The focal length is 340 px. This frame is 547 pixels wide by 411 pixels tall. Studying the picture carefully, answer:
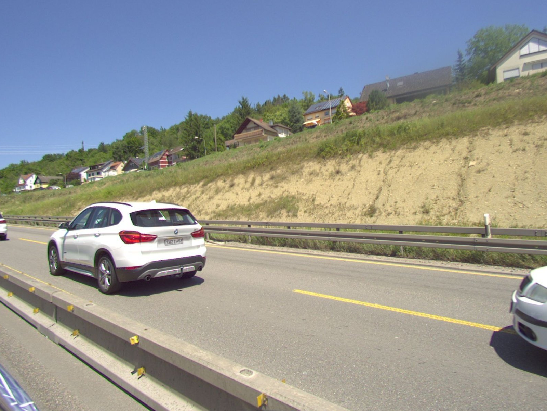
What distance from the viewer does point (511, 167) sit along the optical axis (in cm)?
1381

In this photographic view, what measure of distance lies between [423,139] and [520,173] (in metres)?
6.17

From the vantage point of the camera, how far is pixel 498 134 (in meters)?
16.2

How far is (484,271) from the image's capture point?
753cm

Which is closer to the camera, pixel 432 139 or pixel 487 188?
pixel 487 188

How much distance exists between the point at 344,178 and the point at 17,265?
14750 mm

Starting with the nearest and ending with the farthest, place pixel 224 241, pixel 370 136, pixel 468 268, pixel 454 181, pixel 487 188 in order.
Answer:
pixel 224 241
pixel 468 268
pixel 487 188
pixel 454 181
pixel 370 136

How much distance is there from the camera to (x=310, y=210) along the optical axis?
56.7ft

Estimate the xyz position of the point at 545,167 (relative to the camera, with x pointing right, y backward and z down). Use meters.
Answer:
(10.23, -12.99, -1.37)

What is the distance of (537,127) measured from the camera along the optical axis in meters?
15.3

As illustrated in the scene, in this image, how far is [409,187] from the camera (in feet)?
51.2

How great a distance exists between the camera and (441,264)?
8.43 meters

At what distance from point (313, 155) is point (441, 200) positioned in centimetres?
1025

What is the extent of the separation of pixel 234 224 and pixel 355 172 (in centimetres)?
1456

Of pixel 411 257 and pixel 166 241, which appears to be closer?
pixel 166 241

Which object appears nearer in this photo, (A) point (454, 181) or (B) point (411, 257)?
(B) point (411, 257)

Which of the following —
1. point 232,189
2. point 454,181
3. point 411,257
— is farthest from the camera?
point 232,189

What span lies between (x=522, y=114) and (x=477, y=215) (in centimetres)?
803

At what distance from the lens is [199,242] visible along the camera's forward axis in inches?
195

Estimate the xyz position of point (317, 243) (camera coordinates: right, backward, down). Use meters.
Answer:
(1.43, -11.25, 1.20)

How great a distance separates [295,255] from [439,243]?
13.1 ft

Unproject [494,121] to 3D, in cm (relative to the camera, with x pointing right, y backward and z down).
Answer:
(1109, -1726, -411)

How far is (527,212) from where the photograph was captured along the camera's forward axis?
11.5 m
